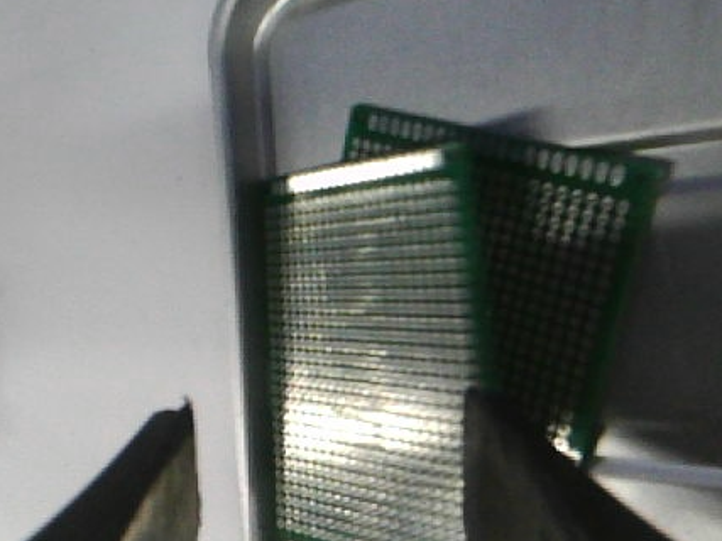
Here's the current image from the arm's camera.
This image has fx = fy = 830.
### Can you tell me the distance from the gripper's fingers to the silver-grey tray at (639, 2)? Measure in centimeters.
~8.5 cm

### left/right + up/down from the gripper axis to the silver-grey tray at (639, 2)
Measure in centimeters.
right by 4.8 cm; up by 5.9 cm

